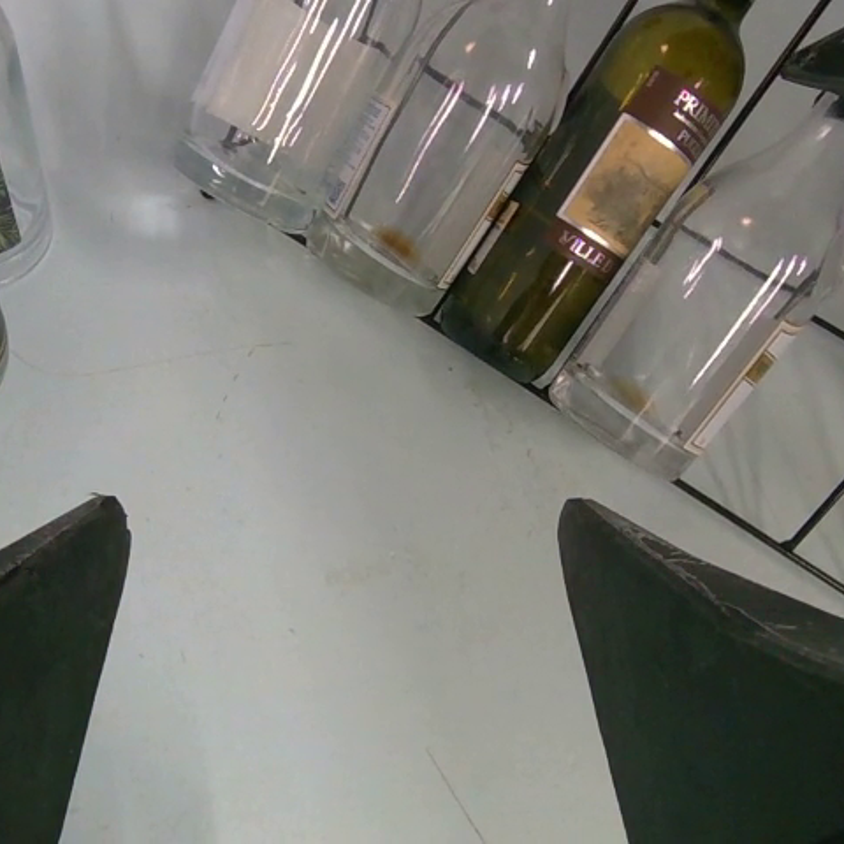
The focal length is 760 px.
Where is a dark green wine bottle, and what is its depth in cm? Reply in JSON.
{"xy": [651, 104], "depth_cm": 37.3}
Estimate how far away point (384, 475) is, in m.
0.428
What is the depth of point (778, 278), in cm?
36.7
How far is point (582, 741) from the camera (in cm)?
38.5
